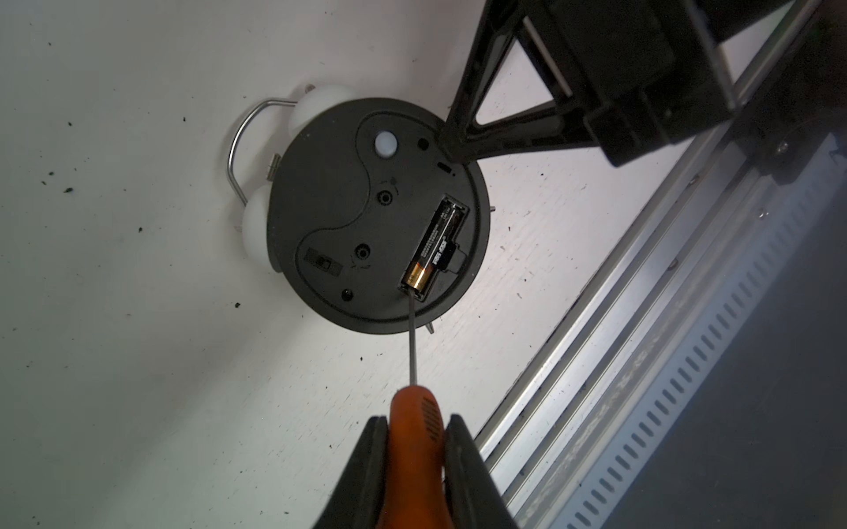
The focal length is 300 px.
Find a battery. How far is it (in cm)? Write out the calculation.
Pixel: (433, 245)
Edge pixels: (413, 294), (460, 202)
Size in the image = √((460 − 413)² + (294 − 202)²) = 103 px
Actual size ≈ 5.1 cm
Distance from the camera = focal length × actual size ÷ size in the image = 300 × 5.1 ÷ 103 = 14.9 cm
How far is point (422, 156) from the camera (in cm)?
15.0
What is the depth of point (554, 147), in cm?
11.3
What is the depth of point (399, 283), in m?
0.154
